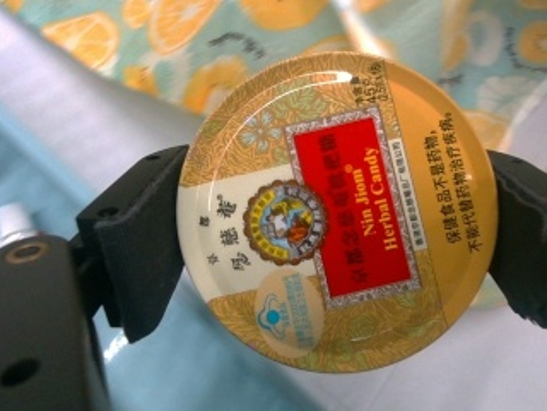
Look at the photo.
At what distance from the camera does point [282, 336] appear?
Roughly 7.4 cm.
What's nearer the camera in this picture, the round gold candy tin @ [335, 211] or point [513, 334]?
Should be the round gold candy tin @ [335, 211].
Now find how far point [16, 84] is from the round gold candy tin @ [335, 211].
Roughly 23.9 cm.
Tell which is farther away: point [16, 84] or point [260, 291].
Point [16, 84] is deeper.
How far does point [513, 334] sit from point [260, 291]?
Best guess: 19.6 cm.
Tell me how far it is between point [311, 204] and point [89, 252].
I get 4.2 cm.
